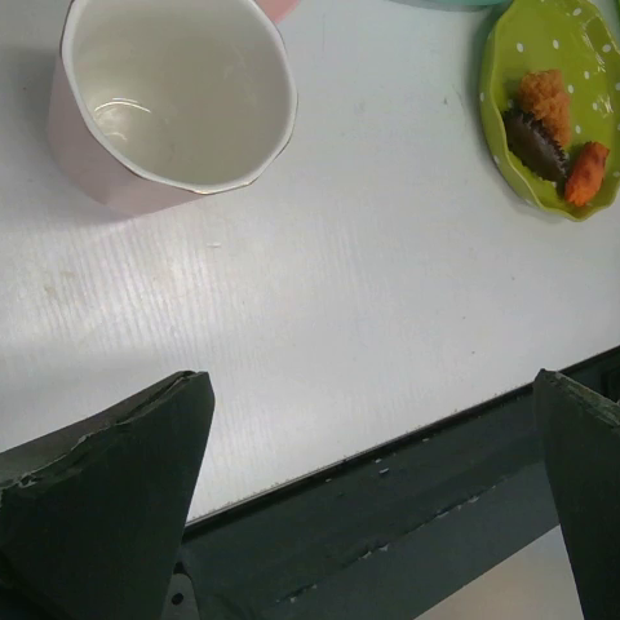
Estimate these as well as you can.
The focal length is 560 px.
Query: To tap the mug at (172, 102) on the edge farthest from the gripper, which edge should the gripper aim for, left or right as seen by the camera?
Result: Left
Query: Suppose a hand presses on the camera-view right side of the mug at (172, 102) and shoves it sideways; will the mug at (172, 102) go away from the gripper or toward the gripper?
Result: Away from the gripper
